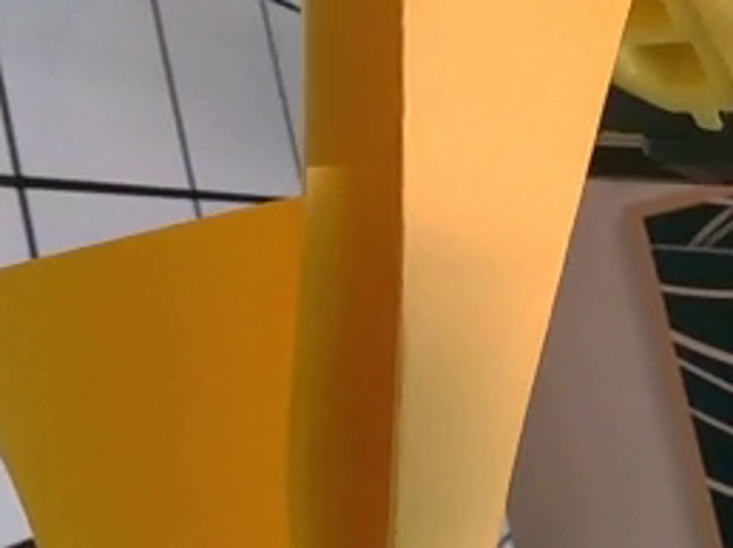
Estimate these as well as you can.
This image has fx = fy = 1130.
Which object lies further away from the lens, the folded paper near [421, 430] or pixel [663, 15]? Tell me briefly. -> pixel [663, 15]
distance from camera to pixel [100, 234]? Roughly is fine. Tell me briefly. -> The camera is 359 mm from pixel [100, 234].
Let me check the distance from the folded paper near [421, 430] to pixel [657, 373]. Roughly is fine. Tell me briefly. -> roughly 648 mm
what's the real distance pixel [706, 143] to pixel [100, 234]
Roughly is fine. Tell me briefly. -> roughly 235 mm
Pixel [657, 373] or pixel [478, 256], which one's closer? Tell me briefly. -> Looks like pixel [478, 256].
